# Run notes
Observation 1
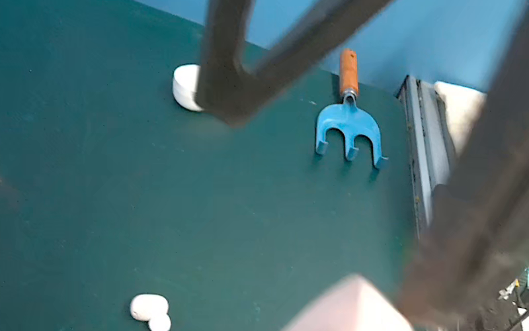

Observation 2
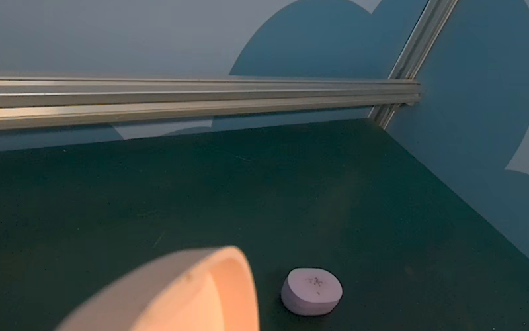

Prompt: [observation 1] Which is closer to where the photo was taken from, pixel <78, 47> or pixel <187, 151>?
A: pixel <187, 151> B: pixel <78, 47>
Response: A

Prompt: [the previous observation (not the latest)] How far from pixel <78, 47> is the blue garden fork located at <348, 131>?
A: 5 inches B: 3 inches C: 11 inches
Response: C

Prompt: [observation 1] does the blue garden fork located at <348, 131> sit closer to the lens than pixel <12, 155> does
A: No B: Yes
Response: A

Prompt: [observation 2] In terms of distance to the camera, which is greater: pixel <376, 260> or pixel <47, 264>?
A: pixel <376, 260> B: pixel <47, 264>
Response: A

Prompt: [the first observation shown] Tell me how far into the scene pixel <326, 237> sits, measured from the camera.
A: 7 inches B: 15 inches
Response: B

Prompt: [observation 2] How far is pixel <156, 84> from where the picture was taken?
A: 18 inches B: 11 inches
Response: A

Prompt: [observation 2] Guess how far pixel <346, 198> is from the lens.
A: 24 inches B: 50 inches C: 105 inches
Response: A

